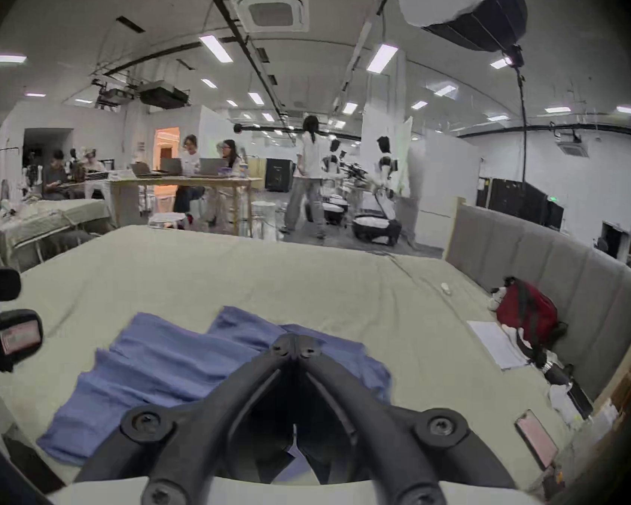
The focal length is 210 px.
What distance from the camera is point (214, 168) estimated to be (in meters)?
1.922

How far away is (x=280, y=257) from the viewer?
0.899 m

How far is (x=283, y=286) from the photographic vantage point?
26.30 inches

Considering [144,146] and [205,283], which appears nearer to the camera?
[205,283]

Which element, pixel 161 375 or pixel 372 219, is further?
pixel 372 219

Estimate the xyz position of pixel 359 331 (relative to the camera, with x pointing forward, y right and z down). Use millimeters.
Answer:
(509, 113, 199)

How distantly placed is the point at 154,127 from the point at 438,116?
10.849 metres

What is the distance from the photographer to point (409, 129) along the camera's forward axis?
299.5 cm

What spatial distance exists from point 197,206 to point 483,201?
527.2cm

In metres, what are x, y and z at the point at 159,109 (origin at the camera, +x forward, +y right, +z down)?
(4.859, -5.317, -4.918)

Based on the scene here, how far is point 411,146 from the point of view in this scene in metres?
3.133

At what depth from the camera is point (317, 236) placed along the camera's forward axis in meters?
3.027

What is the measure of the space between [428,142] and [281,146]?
6576 mm

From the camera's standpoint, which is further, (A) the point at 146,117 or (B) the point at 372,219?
(A) the point at 146,117

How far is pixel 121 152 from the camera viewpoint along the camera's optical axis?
4531 millimetres

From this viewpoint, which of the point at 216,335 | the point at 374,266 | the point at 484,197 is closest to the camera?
the point at 216,335

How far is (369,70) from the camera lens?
3.369 metres

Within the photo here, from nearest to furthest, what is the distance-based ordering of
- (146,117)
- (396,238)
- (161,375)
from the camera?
1. (161,375)
2. (396,238)
3. (146,117)

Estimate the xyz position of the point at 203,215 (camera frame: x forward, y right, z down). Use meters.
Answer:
(2.725, -1.587, -0.526)

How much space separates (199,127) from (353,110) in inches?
202.76

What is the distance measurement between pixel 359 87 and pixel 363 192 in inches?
197.41

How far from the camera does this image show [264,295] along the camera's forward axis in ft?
1.990

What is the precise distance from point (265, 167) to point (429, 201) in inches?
255.91
